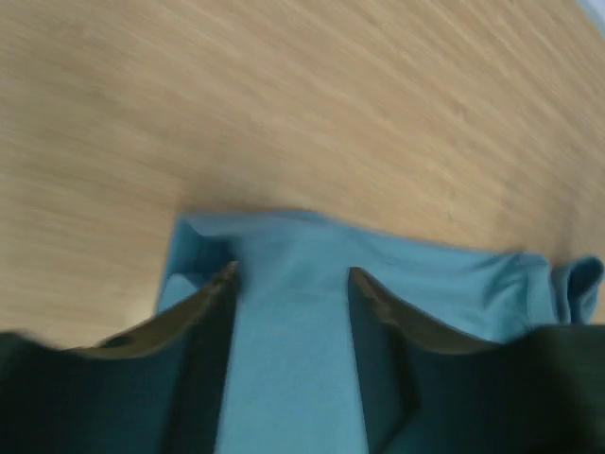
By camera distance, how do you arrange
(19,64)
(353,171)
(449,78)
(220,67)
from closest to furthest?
(19,64)
(220,67)
(353,171)
(449,78)

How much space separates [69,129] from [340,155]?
15.6 centimetres

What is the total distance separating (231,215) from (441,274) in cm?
18.7

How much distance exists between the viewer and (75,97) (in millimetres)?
176

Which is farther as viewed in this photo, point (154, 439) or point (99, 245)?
point (99, 245)

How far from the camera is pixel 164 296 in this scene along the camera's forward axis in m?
0.20

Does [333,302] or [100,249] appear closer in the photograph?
[100,249]

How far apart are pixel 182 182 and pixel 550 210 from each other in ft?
1.19

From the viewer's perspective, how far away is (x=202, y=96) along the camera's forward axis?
0.20 meters

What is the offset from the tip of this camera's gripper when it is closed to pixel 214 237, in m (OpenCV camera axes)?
(-0.046, -0.013, 0.056)

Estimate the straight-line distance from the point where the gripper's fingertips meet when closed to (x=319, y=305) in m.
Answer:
0.11

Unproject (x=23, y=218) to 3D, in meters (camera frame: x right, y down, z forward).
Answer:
(-0.130, -0.005, 0.170)

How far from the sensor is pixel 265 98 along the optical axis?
22.1cm

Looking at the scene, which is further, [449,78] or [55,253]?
[449,78]

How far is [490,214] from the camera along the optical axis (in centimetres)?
33.0

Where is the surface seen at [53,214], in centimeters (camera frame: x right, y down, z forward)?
(-12.0, -0.7, 17.6)

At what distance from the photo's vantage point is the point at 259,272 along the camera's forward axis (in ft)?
0.72

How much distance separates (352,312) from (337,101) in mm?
158

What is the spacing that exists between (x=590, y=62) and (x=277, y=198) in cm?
38.4

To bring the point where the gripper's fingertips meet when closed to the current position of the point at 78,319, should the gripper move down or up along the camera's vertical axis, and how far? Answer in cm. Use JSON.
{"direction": "down", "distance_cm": 2.7}

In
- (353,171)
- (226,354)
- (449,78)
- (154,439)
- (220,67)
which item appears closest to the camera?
(154,439)

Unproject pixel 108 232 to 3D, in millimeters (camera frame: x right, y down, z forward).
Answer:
(-99, 2, 188)

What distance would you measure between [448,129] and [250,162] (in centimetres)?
17.1

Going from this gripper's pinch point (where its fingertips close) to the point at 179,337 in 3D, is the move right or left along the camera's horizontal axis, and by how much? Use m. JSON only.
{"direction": "left", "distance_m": 0.023}

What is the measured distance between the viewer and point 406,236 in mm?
285

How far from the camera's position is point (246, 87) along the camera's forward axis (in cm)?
21.5

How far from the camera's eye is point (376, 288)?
118 mm
